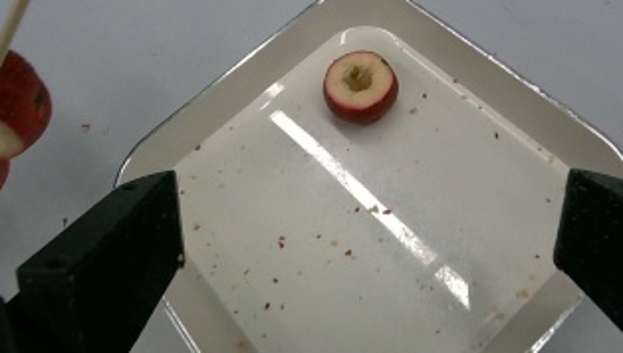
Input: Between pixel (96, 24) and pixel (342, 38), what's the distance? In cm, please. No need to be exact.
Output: 14
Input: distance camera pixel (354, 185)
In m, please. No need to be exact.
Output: 0.17
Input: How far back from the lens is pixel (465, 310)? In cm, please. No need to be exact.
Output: 15
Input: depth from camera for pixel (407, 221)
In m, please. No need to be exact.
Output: 0.16
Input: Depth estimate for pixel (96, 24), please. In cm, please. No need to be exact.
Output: 24
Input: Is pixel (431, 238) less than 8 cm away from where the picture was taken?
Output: no
